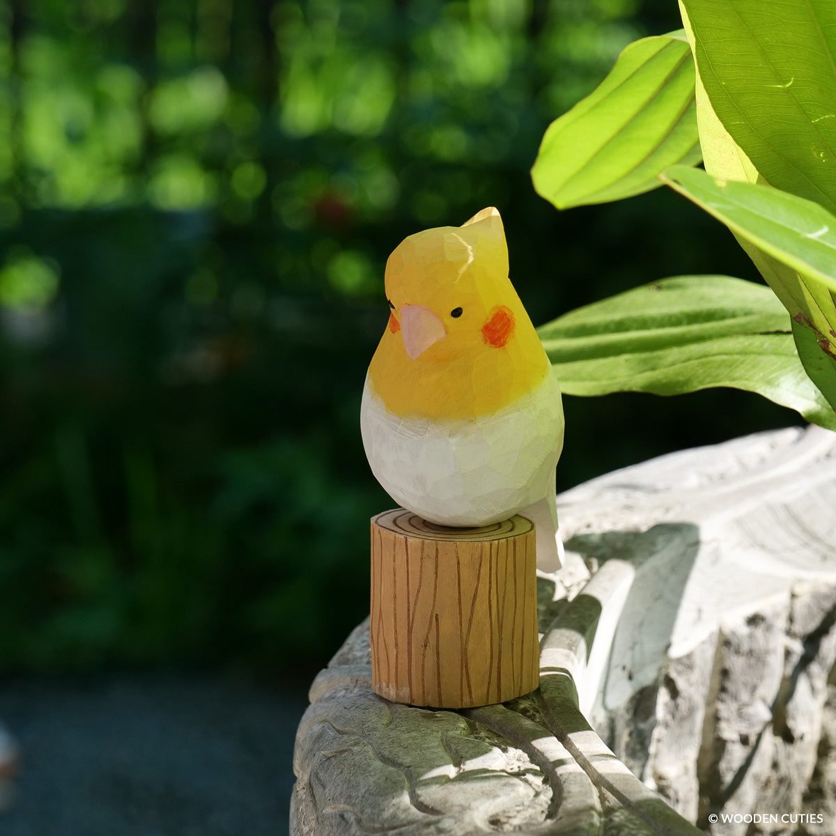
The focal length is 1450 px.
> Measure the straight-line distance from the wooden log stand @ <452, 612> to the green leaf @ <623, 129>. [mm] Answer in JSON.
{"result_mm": 149}
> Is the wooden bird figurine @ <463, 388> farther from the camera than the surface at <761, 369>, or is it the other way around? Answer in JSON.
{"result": "surface at <761, 369>"}
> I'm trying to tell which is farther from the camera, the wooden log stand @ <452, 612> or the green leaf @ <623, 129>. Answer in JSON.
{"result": "green leaf"}
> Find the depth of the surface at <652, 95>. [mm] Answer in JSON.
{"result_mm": 375}
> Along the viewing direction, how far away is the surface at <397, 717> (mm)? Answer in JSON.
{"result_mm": 304}
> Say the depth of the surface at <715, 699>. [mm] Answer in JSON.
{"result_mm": 365}
